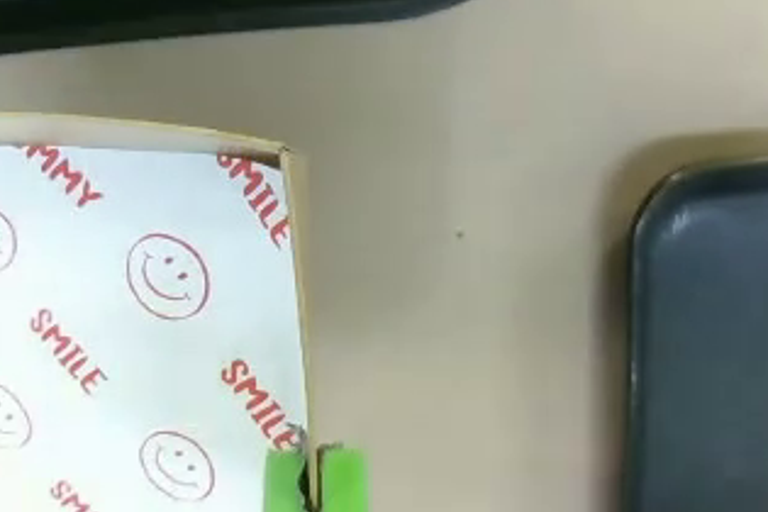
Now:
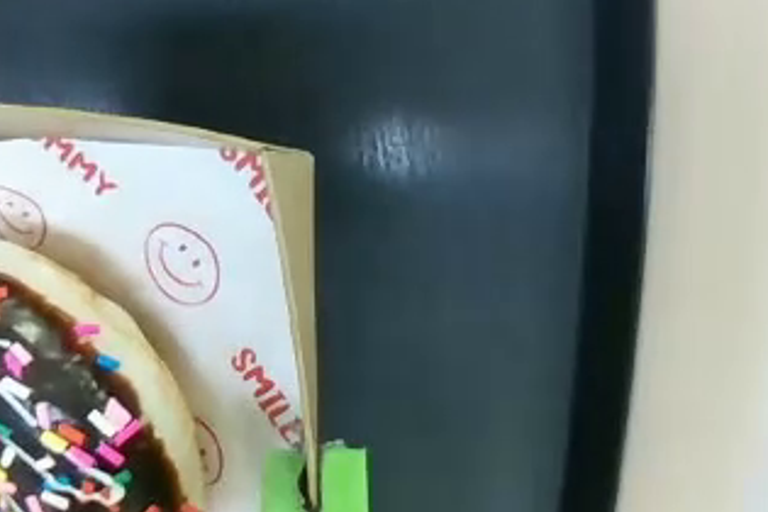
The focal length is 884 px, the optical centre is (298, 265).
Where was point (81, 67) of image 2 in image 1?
[733, 327]
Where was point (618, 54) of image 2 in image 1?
out of view
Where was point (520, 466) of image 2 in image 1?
out of view
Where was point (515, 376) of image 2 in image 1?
out of view
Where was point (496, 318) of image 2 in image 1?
out of view
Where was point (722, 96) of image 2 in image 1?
out of view
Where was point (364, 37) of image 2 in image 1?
out of view
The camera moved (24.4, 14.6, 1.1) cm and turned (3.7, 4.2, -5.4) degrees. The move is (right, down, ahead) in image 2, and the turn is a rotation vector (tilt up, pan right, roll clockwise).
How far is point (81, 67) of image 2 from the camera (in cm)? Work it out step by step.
Same point in image 1: (733, 327)
Lens distortion: too large to triangulate
Depth by eye ≈ 34.5 cm
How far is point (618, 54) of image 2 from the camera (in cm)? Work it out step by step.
Same point in image 1: out of view, so can't triangulate
Depth by eye ≈ 33.6 cm
